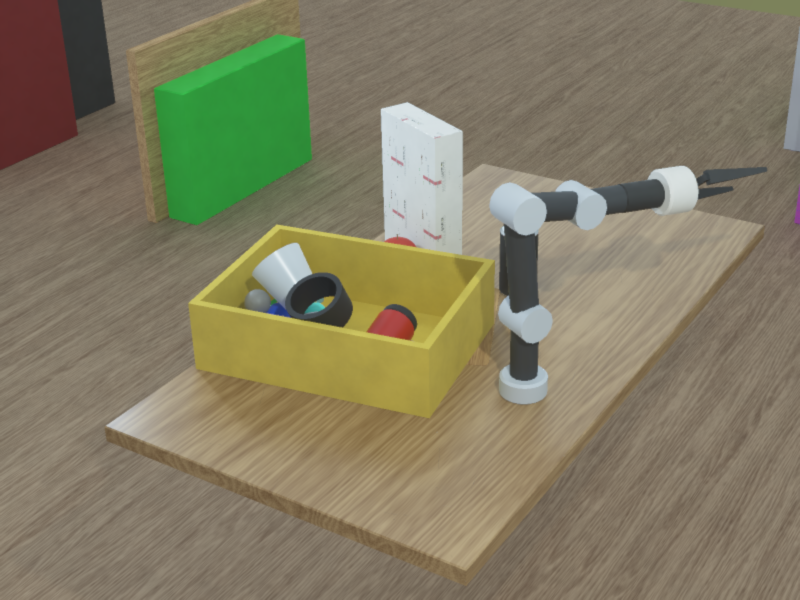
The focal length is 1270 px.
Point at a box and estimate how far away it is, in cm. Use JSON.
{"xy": [422, 178], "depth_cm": 220.9}
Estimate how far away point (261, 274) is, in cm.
203.3
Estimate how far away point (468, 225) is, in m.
2.471
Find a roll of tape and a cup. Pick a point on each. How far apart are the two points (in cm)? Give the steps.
Roll of tape: pixel (315, 291), depth: about 198.5 cm
Cup: pixel (282, 271), depth: about 202.1 cm
Difference in the image plane: about 6.4 cm
Depth difference = 202.1 - 198.5 = 3.6 cm
Straight-line distance = sqrt(difference in the image plane^2 + depth difference^2) = sqrt(6.4^2 + 3.6^2) = 7.3 cm
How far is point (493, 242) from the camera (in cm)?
240.4
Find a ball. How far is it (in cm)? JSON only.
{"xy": [257, 301], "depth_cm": 202.9}
